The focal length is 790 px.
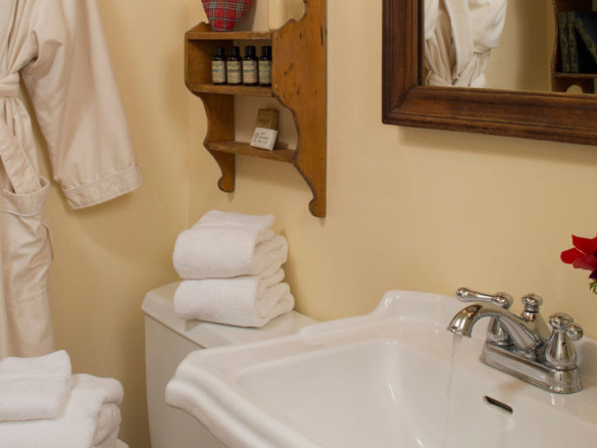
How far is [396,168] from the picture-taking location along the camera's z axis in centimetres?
153

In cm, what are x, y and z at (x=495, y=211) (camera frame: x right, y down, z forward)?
(34, -2, 137)

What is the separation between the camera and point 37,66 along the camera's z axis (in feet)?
5.52

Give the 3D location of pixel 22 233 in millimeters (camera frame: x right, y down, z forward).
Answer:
(-600, 20, 1687)

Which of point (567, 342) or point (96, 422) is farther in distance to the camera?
point (96, 422)

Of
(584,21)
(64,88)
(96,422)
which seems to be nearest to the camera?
(584,21)

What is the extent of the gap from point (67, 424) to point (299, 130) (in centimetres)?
72

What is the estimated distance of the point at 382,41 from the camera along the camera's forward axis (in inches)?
57.7

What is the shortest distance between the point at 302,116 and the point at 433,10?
353mm

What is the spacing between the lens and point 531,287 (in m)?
1.33

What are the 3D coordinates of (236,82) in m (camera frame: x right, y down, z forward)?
(-0.14, -0.31, 1.73)

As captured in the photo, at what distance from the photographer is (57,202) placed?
185 centimetres

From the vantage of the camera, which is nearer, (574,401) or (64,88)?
(574,401)

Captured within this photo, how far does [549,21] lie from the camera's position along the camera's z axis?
3.98ft

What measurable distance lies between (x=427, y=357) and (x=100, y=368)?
0.99 metres

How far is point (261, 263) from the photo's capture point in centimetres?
166

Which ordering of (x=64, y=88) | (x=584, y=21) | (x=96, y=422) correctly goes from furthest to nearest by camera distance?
(x=64, y=88) > (x=96, y=422) > (x=584, y=21)

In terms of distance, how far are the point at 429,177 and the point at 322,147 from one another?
0.28m

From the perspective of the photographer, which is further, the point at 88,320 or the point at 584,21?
the point at 88,320

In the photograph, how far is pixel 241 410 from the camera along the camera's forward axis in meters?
1.10

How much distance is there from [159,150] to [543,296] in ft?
3.53

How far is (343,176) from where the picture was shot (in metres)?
1.64

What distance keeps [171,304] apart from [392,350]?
1.98 ft
